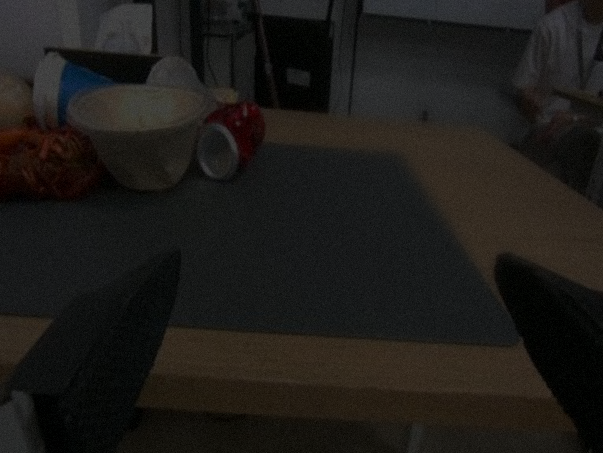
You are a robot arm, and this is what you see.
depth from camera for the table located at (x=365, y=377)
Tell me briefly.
226mm or so.

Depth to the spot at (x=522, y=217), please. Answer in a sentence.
That's 429mm.

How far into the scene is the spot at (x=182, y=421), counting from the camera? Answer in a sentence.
That's 1141mm.

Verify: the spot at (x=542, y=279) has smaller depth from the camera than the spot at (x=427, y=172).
Yep.

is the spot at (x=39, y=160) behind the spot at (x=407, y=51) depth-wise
Nope.

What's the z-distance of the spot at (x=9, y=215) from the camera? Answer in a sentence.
The depth is 361mm.

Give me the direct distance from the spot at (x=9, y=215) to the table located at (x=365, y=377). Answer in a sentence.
That's roughly 350mm.

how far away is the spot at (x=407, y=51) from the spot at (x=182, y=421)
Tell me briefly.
Best guess: 2481mm.

